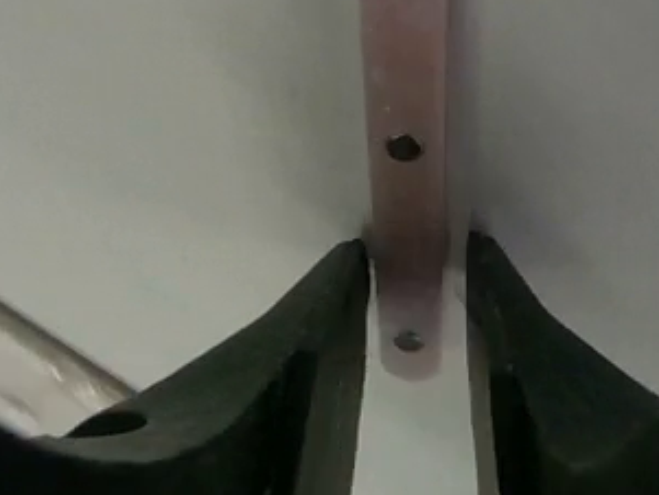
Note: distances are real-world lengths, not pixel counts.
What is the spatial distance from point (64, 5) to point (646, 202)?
0.10 metres

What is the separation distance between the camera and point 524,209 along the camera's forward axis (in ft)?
0.46

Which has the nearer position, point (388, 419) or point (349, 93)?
point (349, 93)

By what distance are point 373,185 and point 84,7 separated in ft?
0.17

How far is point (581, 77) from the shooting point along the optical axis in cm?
11.9

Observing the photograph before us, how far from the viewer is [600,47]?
114mm

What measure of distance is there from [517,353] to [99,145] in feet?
0.31

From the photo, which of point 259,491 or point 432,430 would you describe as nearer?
point 259,491

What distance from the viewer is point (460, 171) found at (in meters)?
0.14

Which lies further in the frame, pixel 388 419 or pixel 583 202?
pixel 388 419

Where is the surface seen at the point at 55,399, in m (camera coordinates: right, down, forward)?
(-0.063, 0.035, 0.218)

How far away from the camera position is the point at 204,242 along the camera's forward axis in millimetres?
171

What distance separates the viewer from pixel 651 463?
0.04 meters

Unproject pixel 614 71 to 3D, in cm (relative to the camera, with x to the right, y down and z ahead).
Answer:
(4.0, -2.5, 11.7)

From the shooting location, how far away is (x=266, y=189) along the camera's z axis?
0.15 m

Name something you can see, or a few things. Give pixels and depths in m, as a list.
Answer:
- pink-handled utensil (406, 5): 0.108 m

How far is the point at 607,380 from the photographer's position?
84 millimetres

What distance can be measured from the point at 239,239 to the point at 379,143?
0.05 m
